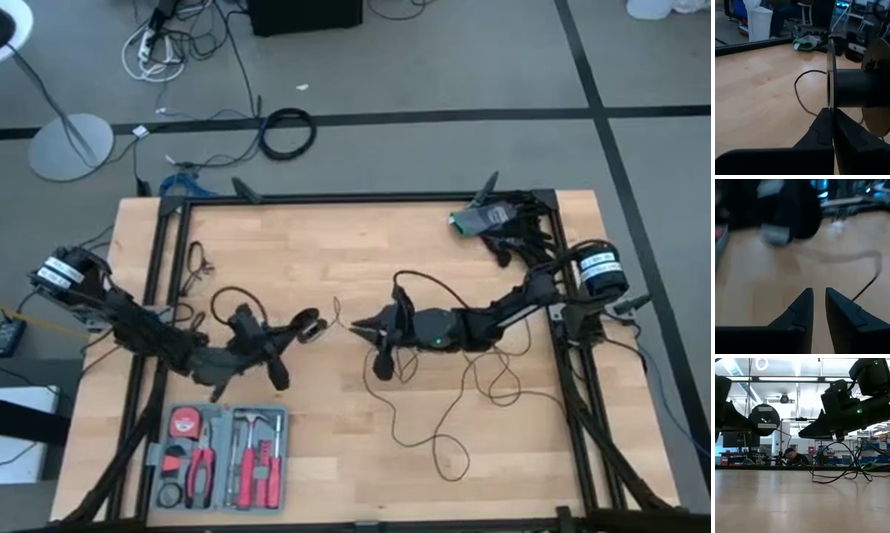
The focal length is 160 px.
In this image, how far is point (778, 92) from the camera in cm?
32.7

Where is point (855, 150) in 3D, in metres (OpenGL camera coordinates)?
(0.020, -0.024, -0.058)

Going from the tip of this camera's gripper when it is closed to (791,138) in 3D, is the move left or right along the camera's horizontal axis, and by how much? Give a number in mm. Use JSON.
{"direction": "left", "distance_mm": 38}

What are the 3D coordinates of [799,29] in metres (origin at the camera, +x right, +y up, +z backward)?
(-0.010, 0.245, -0.675)

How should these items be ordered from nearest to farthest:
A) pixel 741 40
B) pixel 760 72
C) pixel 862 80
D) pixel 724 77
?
pixel 862 80 < pixel 724 77 < pixel 760 72 < pixel 741 40

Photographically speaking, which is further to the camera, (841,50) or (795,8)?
(795,8)

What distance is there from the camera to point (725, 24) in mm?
3696

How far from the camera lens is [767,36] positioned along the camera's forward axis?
9.112ft

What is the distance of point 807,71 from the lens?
434 mm

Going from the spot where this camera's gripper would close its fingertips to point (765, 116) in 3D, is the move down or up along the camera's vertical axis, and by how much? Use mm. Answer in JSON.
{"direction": "down", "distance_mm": 28}

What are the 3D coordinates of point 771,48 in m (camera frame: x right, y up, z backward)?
(-0.102, 0.127, -0.533)

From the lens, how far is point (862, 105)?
0.117 metres

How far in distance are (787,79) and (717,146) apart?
8.10 inches

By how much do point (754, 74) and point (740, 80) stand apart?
3.8 centimetres

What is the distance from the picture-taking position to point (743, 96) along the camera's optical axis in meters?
0.301

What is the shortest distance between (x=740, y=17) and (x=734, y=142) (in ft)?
11.870

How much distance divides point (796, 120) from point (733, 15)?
3866mm

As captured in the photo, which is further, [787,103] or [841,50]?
[841,50]

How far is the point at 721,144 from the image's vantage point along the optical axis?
21.2cm

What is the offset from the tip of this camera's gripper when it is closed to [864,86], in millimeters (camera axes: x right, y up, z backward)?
(23, 21, -4)

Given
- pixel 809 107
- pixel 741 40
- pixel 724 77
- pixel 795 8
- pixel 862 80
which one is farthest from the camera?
pixel 741 40

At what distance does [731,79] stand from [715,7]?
469.5cm

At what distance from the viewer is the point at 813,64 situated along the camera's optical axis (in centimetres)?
47.8

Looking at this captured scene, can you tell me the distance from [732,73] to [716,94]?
82 millimetres

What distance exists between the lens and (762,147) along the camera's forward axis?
0.215 m

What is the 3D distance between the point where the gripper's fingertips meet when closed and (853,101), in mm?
20
